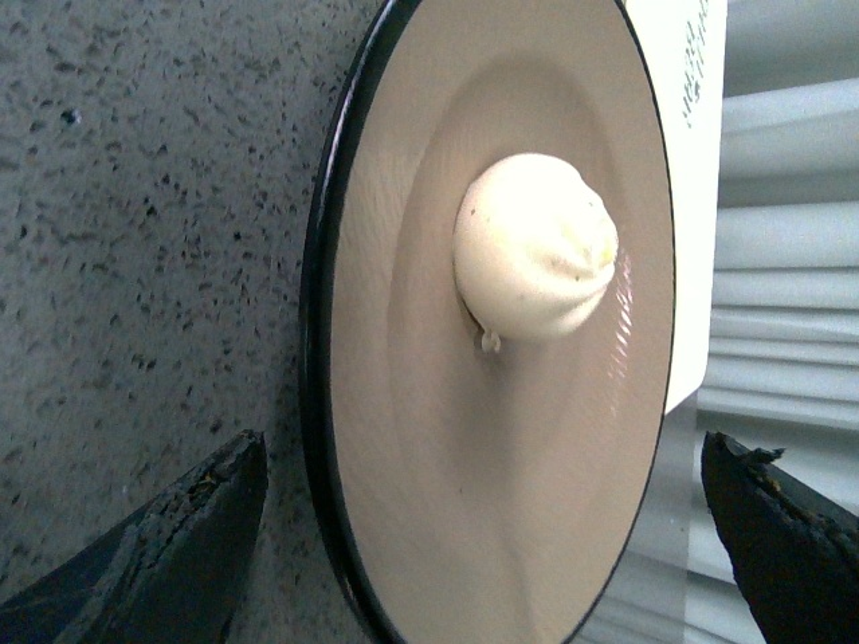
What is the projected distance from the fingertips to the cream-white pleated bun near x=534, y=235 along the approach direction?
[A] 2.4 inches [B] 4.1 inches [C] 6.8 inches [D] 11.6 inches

[A]

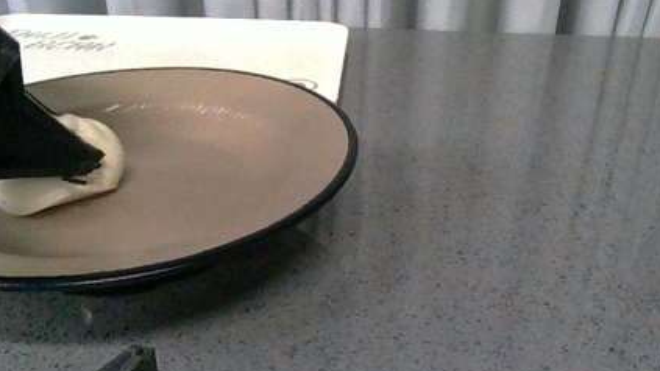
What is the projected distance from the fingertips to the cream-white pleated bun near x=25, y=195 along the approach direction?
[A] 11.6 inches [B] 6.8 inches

[B]

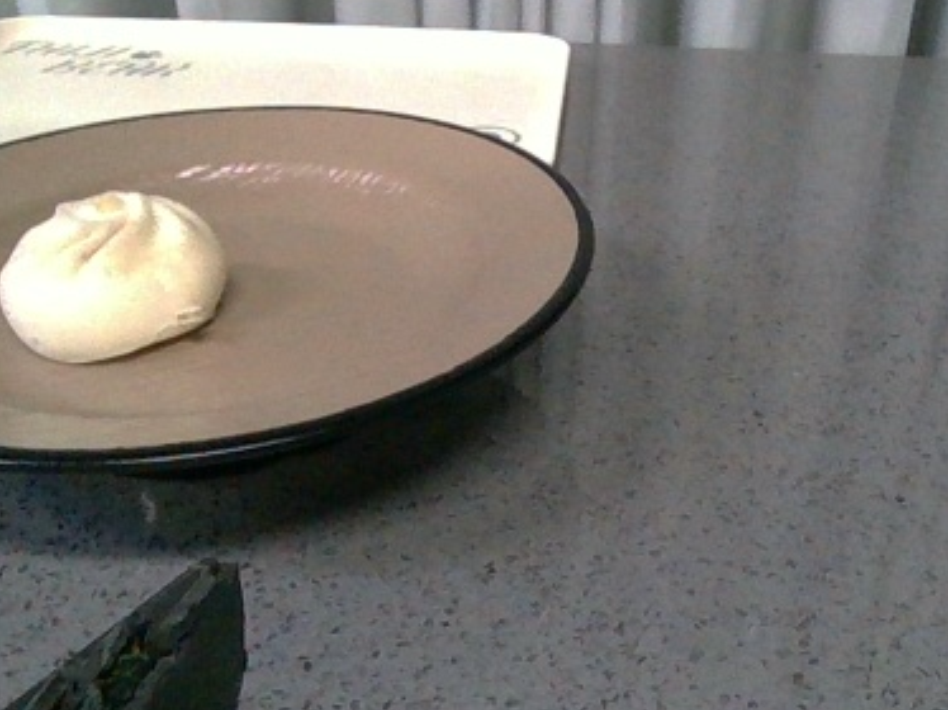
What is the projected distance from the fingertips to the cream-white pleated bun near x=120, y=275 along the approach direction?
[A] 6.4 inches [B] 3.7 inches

[A]

